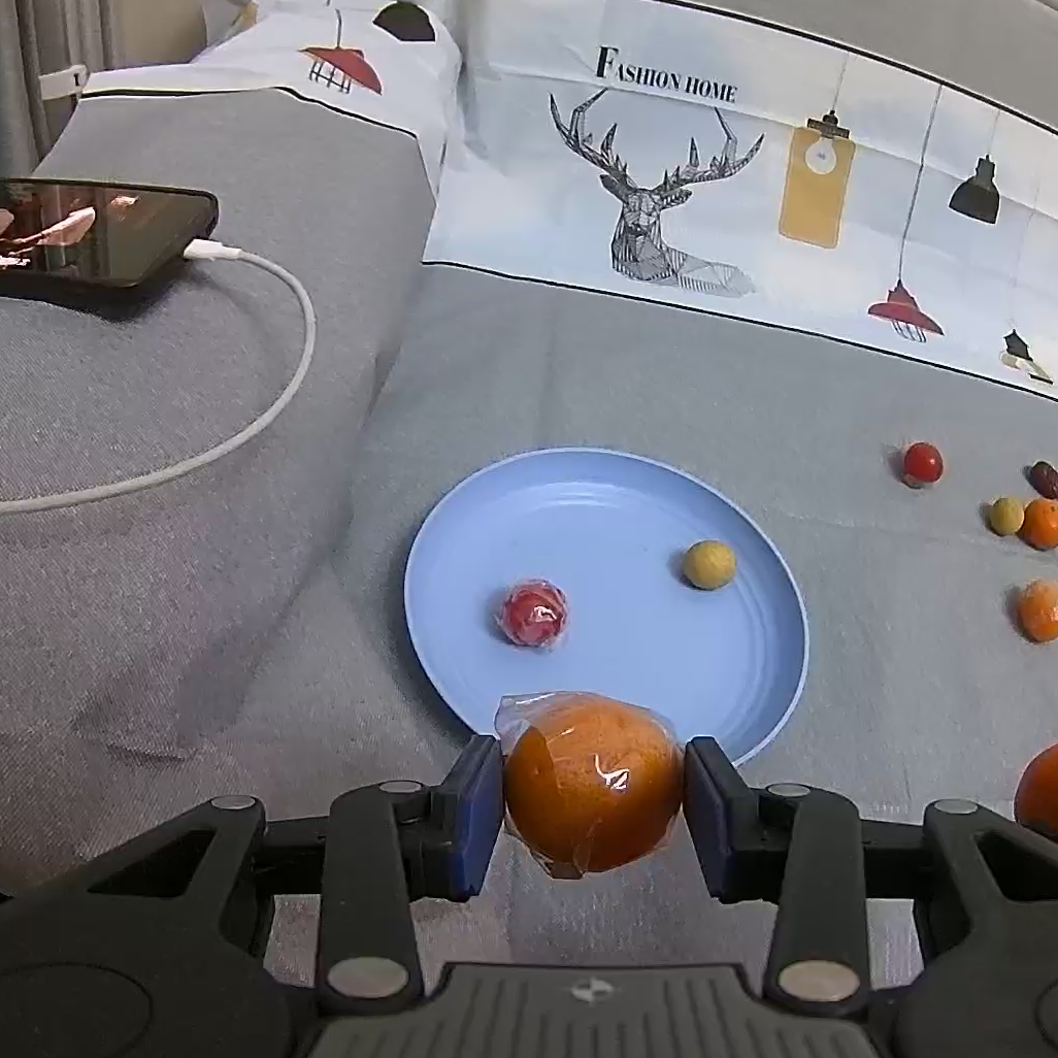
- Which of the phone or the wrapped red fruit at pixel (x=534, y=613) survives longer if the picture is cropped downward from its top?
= the wrapped red fruit
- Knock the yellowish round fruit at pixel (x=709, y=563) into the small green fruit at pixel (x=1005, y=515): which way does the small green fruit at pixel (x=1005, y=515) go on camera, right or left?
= right
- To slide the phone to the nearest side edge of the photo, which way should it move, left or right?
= left
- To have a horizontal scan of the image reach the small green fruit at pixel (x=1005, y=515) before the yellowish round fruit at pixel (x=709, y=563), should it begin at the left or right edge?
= right
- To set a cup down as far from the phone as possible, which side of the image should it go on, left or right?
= right
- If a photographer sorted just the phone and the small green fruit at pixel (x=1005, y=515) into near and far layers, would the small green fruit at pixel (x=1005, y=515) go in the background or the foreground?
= the background
